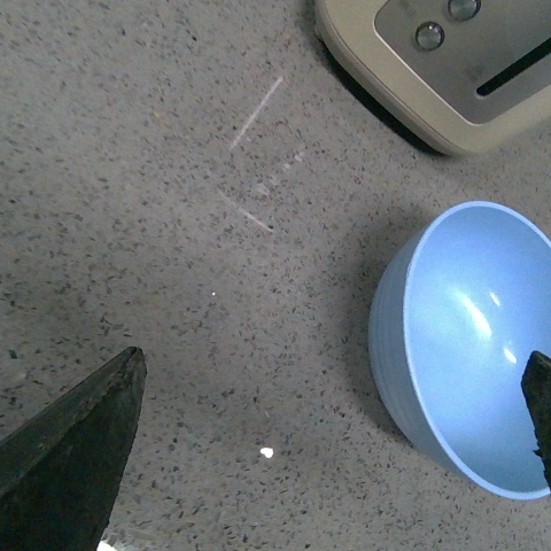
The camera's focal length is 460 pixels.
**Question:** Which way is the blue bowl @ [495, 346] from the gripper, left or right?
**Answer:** right

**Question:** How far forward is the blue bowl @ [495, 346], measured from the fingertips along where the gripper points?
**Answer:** about 137mm

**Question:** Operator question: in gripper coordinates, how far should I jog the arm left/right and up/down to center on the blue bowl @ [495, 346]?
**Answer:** 113mm to the right, 102mm down

